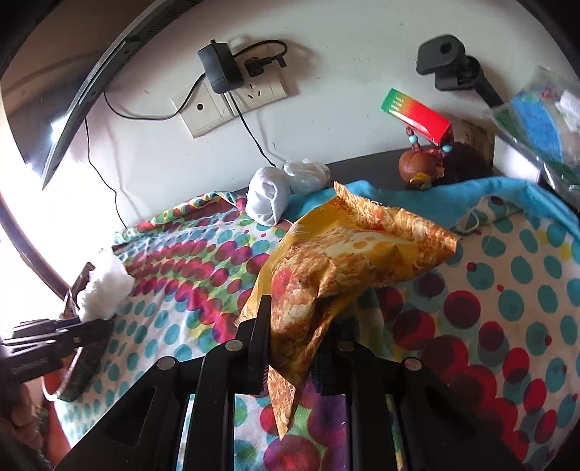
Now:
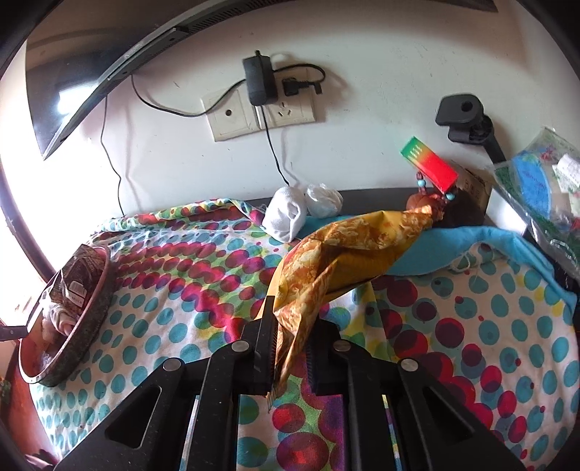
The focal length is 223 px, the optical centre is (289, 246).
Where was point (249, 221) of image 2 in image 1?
[238, 211]
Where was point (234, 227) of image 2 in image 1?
[224, 219]
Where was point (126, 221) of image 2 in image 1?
[126, 232]
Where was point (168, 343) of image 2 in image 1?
[164, 345]
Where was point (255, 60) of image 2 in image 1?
[209, 49]
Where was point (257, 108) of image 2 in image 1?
[226, 95]
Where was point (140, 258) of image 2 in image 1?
[141, 265]
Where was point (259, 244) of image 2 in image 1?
[247, 232]
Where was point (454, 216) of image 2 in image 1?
[456, 171]
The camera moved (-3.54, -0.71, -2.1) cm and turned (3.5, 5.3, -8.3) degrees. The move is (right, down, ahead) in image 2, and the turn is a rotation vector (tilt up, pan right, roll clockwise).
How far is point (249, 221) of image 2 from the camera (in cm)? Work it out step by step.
In image 1: (238, 211)
Lens distortion: small
Corrected for the turn = (238, 211) rotated by (-3.5, -5.3, 8.3) degrees = (221, 216)
Parallax in x = 221 - 249 = -28 px
Pixels from centre = 221 - 289 = -68 px
Depth = (focal length · move right - pixels from centre · move ahead) / parallax = (223 · (-3.54) - (-68) · (-2.1)) / (-28) = (-789.42 - 142.8) / (-28) = -932.22 / (-28) = 33.3 cm
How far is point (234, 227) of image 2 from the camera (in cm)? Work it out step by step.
In image 1: (224, 219)
Lens distortion: small
Corrected for the turn = (224, 219) rotated by (-3.5, -5.3, 8.3) degrees = (205, 221)
Parallax in x = 205 - 234 = -29 px
Pixels from centre = 205 - 289 = -84 px
Depth = (focal length · move right - pixels from centre · move ahead) / parallax = (223 · (-3.54) - (-84) · (-2.1)) / (-29) = (-789.42 - 176.4) / (-29) = -965.82 / (-29) = 33.3 cm
